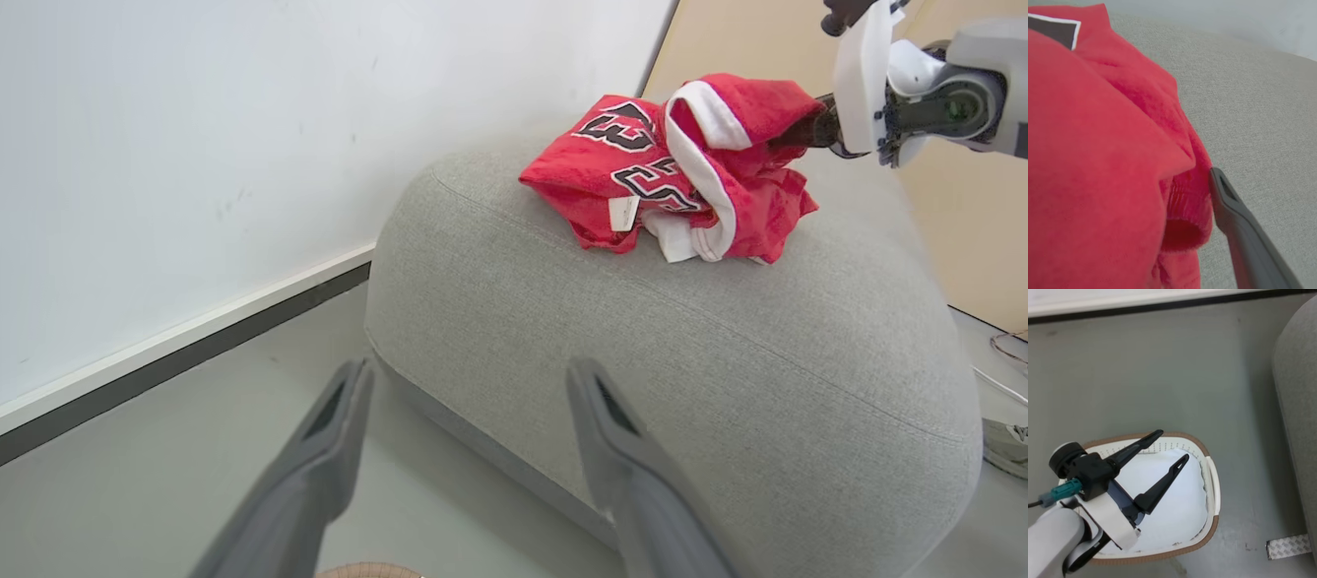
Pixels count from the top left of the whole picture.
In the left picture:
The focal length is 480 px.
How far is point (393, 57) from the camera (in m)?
0.64
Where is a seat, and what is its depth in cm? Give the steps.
Location: (715, 372)
Opposite edges: (391, 210), (978, 448)
Apparent size = sqrt((978 - 391)^2 + (448 - 210)^2) = 633 px
Real size ≈ 51.6 cm
Distance = focal length * real size / apparent size = 480 * 51.6 / 633 = 39.1 cm
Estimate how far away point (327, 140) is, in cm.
62.3
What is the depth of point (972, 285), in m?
1.21
